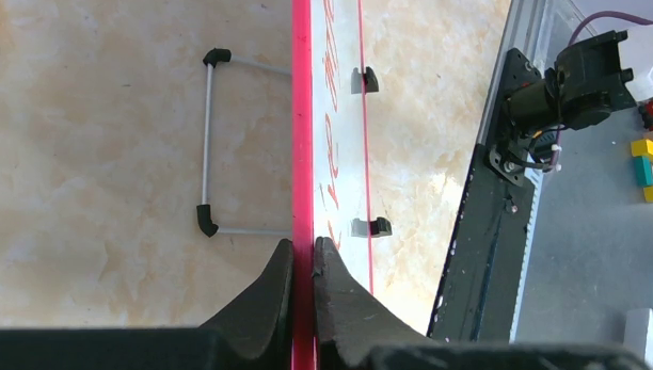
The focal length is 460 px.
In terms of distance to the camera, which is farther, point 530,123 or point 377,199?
point 530,123

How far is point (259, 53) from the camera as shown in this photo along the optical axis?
418 mm

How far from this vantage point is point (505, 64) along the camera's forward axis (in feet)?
2.118

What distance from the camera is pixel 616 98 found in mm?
503

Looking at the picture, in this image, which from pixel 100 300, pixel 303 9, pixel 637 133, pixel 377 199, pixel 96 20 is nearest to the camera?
pixel 303 9

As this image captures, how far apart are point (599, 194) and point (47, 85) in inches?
29.70

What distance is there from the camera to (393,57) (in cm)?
52.3

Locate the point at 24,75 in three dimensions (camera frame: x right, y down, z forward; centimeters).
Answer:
(-20.6, -7.5, 30.3)

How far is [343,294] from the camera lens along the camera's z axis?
9.7 centimetres

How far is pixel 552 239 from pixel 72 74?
0.597 meters

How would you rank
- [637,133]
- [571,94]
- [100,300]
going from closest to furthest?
[100,300] → [571,94] → [637,133]

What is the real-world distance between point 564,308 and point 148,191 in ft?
1.816

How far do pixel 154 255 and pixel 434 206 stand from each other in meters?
0.309

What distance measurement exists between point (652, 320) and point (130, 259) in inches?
30.49

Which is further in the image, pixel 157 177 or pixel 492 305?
pixel 492 305

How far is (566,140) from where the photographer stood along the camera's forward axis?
27.85 inches

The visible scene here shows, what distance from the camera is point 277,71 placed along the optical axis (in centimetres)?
42.4

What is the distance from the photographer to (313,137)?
5.92 inches

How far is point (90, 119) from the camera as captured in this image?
1.059 ft

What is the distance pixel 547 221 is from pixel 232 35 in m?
0.483

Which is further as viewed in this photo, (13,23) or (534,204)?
(534,204)

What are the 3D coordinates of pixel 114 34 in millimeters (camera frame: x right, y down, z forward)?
(-162, -115, 344)

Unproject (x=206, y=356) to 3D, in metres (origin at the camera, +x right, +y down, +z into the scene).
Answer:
(-0.009, 0.013, 0.033)
